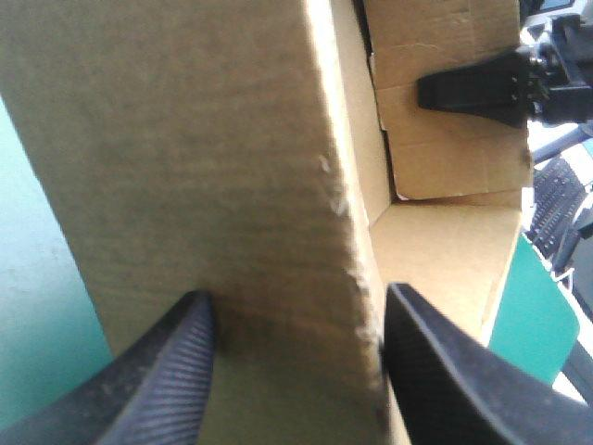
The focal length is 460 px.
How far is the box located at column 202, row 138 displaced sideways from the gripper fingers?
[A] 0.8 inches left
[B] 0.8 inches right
A
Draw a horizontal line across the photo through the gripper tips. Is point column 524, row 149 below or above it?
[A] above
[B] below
A
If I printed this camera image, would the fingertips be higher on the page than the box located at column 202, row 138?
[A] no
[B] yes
A
